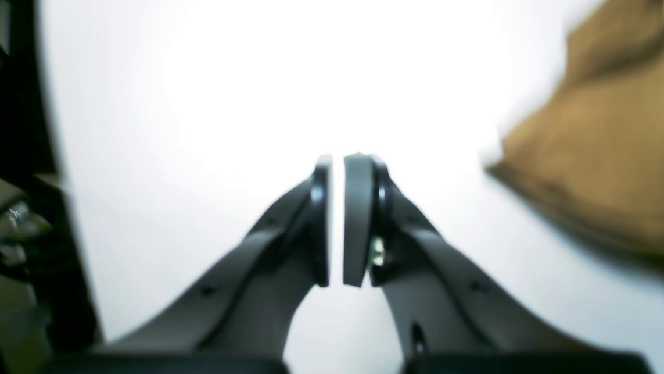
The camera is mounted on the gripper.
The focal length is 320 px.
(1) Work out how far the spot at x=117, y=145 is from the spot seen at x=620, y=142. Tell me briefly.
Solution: About 15.7 inches.
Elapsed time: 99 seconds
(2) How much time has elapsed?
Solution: The elapsed time is 99 seconds.
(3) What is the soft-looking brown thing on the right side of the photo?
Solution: It looks like a piece of brown cloth.
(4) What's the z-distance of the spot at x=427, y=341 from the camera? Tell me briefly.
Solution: Around 2.8 inches.
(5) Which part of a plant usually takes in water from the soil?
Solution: The roots usually take in water from the soil.
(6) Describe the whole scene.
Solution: A dark gripper reaches in from the bottom of the photo over a plain white surface. Something brown that looks like fabric lies to the right, and the left edge shows a dark, cluttered area beyond the surface. The background is rather blurry.
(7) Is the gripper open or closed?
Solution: Almost fully closed
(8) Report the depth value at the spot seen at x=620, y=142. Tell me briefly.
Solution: Looks like 6.2 inches.
